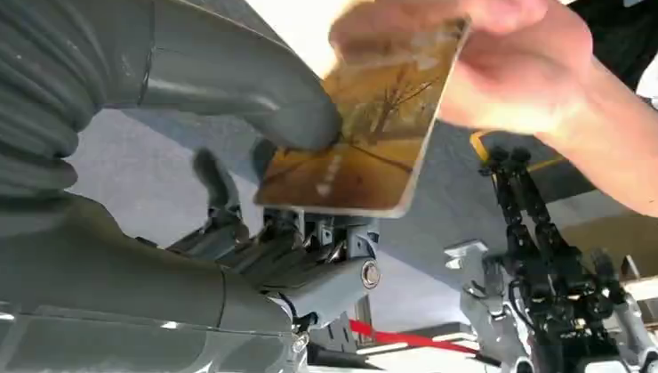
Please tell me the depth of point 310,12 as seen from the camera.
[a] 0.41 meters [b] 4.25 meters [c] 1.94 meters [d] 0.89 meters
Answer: [a] 0.41 meters
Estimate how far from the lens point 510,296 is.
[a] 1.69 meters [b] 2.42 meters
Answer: [a] 1.69 meters
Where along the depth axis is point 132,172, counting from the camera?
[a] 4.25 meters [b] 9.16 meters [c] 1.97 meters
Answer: [c] 1.97 meters
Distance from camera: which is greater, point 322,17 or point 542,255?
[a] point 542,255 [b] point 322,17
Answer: [a] point 542,255
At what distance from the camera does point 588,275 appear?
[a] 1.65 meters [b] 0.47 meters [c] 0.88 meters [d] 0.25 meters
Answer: [a] 1.65 meters
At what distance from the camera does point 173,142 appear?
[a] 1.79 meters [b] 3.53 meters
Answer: [a] 1.79 meters
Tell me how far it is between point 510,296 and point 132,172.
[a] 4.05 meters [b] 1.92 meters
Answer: [b] 1.92 meters
